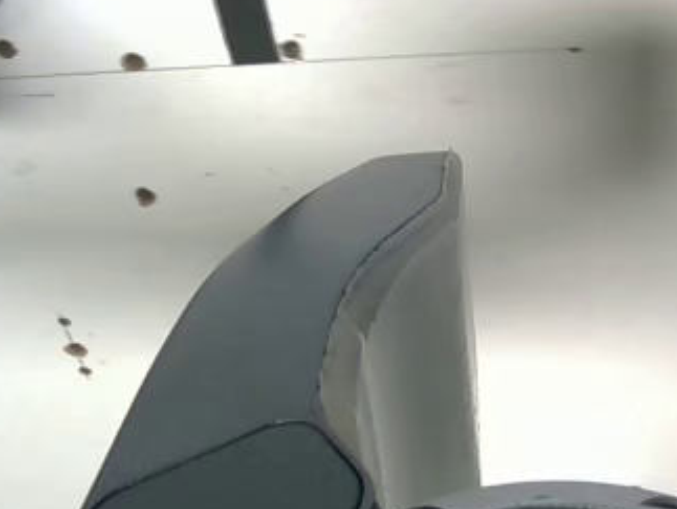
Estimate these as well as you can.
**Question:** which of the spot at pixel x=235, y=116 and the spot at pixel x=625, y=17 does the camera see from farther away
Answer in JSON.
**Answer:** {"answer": "spot at pixel x=235, y=116"}

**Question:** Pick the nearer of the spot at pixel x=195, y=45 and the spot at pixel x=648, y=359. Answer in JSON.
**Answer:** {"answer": "spot at pixel x=195, y=45"}

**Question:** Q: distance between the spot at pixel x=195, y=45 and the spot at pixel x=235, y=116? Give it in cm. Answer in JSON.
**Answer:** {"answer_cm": 3.4}

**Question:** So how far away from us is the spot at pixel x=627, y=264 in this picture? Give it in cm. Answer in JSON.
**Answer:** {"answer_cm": 37.2}

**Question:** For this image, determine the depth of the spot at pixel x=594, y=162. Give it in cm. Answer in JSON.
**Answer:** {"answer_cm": 33.9}

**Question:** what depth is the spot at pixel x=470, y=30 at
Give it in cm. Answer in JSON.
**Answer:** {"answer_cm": 31.0}

